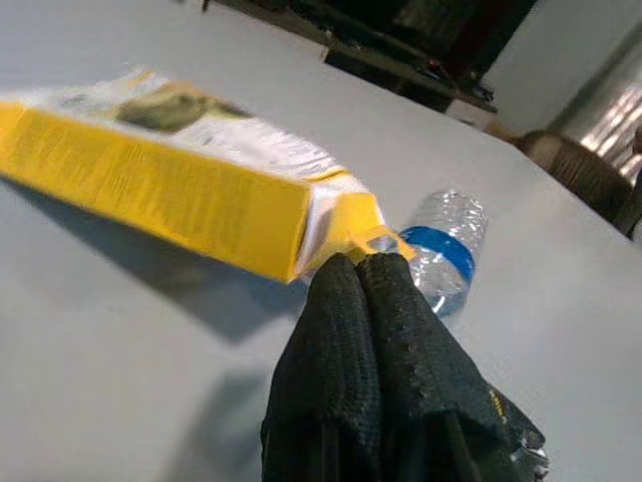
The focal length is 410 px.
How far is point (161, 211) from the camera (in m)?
0.148
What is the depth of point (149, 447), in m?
0.125
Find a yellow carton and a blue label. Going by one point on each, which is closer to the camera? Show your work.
Yellow carton: pixel (152, 155), depth ≈ 15.6 cm
Blue label: pixel (424, 236), depth ≈ 22.7 cm
Comparison: 15.6 < 22.7
Closer: yellow carton
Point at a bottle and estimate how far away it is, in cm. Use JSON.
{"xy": [446, 231], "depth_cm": 23.6}
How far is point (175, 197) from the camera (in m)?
0.148
